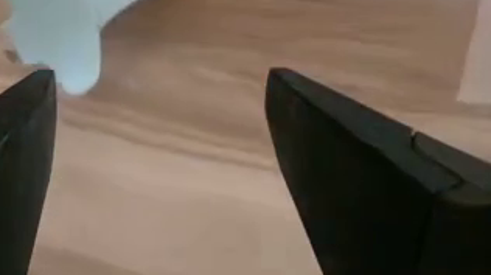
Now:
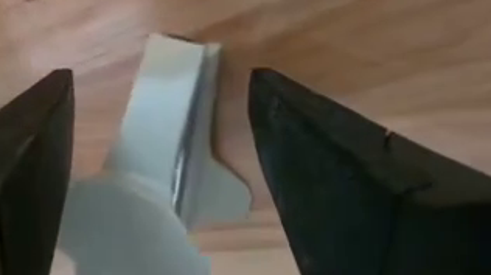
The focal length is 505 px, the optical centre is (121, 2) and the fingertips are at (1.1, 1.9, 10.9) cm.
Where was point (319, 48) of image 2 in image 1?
[204, 8]
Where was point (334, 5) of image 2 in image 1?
out of view
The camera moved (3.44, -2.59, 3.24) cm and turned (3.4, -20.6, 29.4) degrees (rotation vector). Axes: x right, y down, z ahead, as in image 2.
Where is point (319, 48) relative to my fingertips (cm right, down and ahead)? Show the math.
Match in image 1: (204, 8)
Lens distortion: small
With the camera's turn undone = (204, 8) rotated by (-3.4, 20.6, -29.4) degrees = (402, -58)
Disparity in y = -58 - 48 = -106 px
Pixels from centre = -58 - 2 = -60 px
Depth = (focal length * move down - pixels from centre * move ahead) / disparity = (505 * (-2.59) - (-60) * 3.24) / (-106) = (-1307.95 - (-194.4)) / (-106) = -1113.55 / (-106) = 10.5 cm
Right of the camera = (x - centre x) * depth / focal length = (319 - 121) * 10.5 / 505 = 4.1 cm
Down from the camera = (y - centre y) * depth / focal length = (48 - 2) * 10.5 / 505 = 1.0 cm
Offset = (right, down, depth) - fingertips = (4.1, 1.0, 10.5) - (1.1, 1.9, 10.9) = (3.0, -0.9, -0.4) cm
Would the fingertips close on that exact spot? maybe
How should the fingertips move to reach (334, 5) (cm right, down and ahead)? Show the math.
Match in image 1: out of view, so can't triangulate
Depth ~ 10.2 cm
Right of the camera = (x - centre x) * depth / focal length = (334 - 121) * 10.2 / 505 = 4.3 cm
Down from the camera = (y - centre y) * depth / focal length = (5 - 2) * 10.2 / 505 = 0.1 cm
Offset = (right, down, depth) - fingertips = (4.3, 0.1, 10.2) - (1.1, 1.9, 10.9) = (3.2, -1.8, -0.7) cm
Would the fingertips close on that exact spot? no
